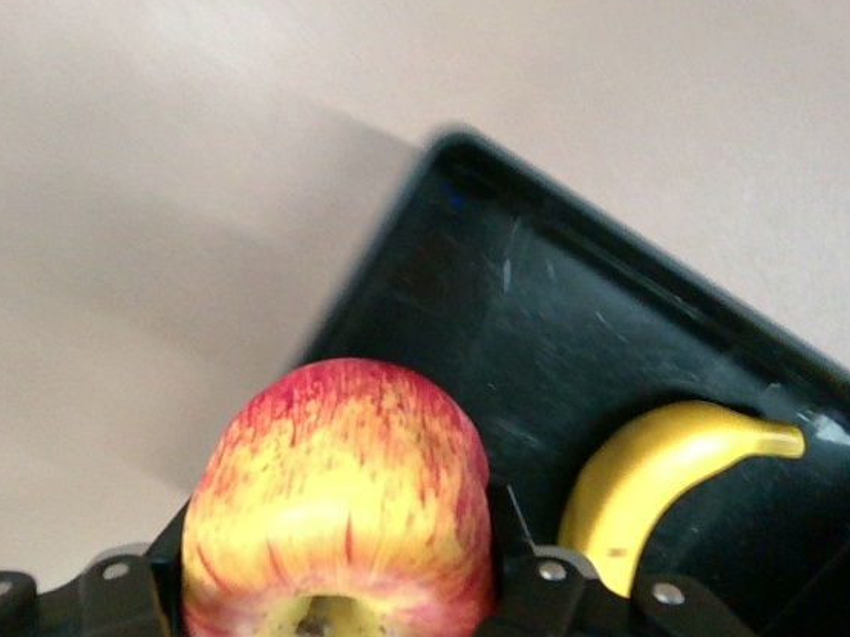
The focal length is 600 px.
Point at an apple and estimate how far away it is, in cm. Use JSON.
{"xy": [337, 498], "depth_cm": 10.5}
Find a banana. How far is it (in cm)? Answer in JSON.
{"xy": [647, 481], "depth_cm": 29.5}
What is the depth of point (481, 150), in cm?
21.8
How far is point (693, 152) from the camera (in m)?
0.30
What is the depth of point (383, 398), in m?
0.13
